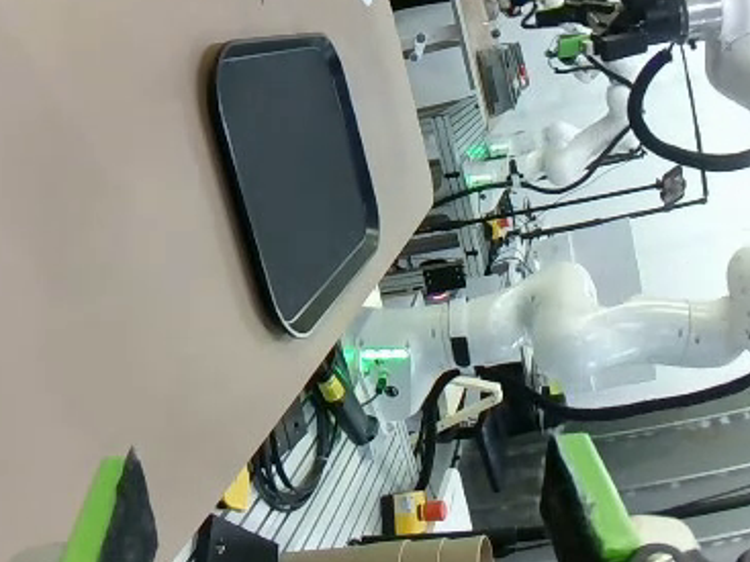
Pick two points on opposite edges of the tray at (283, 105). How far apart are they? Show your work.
Physical size ≈ 26.4 cm
Edge pixels: (264, 40), (330, 306)
Apparent size = √((330 - 264)² + (306 - 40)²) = 274 px
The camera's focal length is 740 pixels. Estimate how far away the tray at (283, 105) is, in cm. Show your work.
Depth = focal length × physical size / apparent size = 740 × 26.4 / 274 = 71.3 cm
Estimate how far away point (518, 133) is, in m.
3.318
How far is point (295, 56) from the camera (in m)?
0.757
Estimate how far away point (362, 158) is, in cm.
89.0
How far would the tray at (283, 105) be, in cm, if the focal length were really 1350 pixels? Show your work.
Depth = focal length × physical size / apparent size = 1350 × 26.4 / 274 = 130.1 cm
